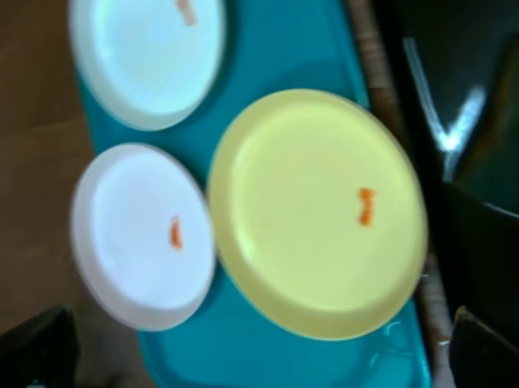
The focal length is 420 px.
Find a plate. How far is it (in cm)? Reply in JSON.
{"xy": [316, 208], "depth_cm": 32.9}
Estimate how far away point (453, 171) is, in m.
0.274
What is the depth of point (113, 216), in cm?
46.2
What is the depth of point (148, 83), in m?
0.418
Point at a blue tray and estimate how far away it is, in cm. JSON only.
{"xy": [228, 361], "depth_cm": 41.0}
